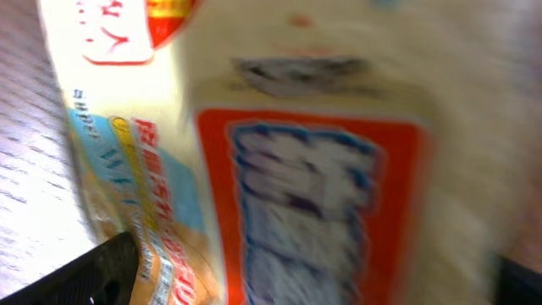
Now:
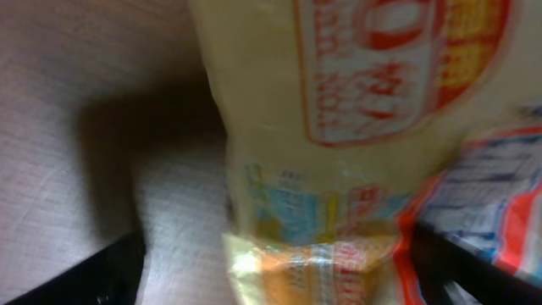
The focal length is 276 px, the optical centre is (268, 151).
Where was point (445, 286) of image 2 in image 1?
on the gripper
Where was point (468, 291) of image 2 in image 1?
on the gripper
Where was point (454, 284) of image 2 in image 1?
on the gripper
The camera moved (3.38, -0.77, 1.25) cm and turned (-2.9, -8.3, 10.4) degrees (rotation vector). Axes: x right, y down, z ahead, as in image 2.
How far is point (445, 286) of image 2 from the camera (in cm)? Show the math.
Match in image 1: it moves with the camera, so can't triangulate
Depth by eye ≈ 8.2 cm
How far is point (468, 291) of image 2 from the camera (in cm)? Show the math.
Match in image 1: it moves with the camera, so can't triangulate
Depth by eye ≈ 7.0 cm
